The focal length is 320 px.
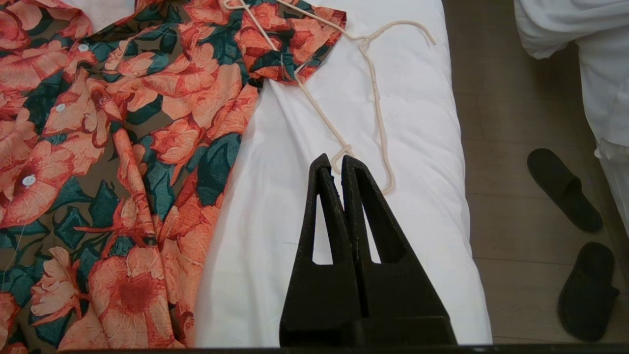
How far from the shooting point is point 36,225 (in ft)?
1.082

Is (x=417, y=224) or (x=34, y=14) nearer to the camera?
(x=417, y=224)

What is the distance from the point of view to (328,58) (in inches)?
17.14

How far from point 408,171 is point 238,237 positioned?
0.200 meters

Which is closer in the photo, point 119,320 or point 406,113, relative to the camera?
point 119,320

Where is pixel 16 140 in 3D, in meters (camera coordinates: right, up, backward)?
(-0.345, 0.042, -0.365)

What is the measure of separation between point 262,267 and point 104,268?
0.149m

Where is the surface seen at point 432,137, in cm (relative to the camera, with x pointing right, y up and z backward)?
(14.2, 4.8, -38.3)

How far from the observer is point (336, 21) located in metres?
0.450

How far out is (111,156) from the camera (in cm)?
36.3

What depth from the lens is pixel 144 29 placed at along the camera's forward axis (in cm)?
46.3

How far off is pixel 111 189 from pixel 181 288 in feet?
0.472

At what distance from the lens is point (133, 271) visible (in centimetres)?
29.7

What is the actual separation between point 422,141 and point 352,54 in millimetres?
159

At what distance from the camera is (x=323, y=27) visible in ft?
1.480

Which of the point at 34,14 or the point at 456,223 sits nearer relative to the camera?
the point at 456,223

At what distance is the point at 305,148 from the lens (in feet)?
1.188

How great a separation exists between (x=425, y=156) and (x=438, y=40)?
0.209 metres

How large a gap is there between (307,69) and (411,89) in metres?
0.139

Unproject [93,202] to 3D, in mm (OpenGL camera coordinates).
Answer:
(-239, -27, -340)

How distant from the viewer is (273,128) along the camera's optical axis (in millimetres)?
384
